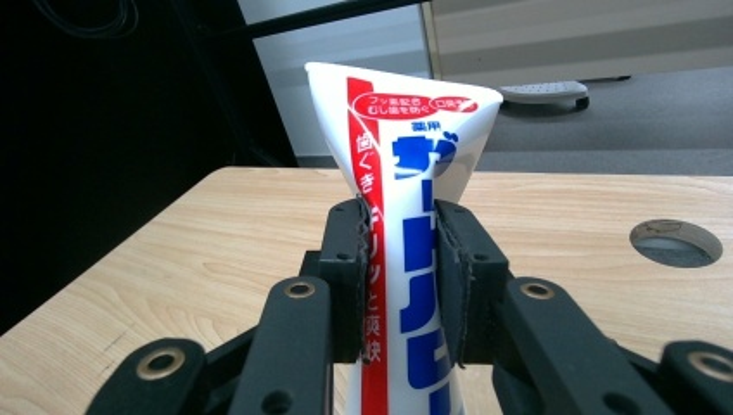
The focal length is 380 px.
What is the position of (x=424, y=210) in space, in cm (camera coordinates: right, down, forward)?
(1.5, 0.1, 9.5)

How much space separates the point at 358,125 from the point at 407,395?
0.070 meters

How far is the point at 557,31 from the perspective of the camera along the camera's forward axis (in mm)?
1076

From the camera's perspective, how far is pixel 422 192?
96mm

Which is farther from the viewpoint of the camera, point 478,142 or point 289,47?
point 289,47

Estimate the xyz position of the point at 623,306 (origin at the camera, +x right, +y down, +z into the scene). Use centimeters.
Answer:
(16.0, 6.2, 23.1)

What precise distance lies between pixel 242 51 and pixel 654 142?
4.852 ft

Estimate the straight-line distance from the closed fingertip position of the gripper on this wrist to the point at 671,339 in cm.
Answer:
20.0

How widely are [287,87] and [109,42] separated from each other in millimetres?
590

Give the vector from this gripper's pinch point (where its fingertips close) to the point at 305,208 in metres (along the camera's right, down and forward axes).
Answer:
(-0.077, -0.005, 0.308)

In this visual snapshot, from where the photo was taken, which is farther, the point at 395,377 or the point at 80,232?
the point at 80,232

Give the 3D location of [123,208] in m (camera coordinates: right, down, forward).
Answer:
(-0.775, 0.004, 1.195)

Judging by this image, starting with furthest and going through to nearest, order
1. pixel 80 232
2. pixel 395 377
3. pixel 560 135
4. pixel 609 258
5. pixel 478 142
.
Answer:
pixel 560 135, pixel 80 232, pixel 609 258, pixel 478 142, pixel 395 377

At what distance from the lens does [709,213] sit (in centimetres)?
27.2

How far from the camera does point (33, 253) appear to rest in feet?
3.318

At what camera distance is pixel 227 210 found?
0.463m

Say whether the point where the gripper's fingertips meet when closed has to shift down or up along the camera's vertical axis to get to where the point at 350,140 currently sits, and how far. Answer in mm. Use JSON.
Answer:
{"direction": "up", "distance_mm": 25}

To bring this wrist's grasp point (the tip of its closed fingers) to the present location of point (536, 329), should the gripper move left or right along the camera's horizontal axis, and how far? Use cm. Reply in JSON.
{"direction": "right", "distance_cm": 1.9}

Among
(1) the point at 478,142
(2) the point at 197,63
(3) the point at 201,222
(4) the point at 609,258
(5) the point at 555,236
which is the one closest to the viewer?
(1) the point at 478,142

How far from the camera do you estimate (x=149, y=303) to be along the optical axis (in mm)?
354

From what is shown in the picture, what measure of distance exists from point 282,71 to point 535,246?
1365mm

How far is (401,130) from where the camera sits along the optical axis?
0.103 metres

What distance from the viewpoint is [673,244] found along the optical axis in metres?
0.266

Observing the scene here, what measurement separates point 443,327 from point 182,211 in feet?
1.571

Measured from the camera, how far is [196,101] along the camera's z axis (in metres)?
1.348

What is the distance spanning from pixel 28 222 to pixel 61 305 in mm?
842

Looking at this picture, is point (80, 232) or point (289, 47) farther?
point (289, 47)
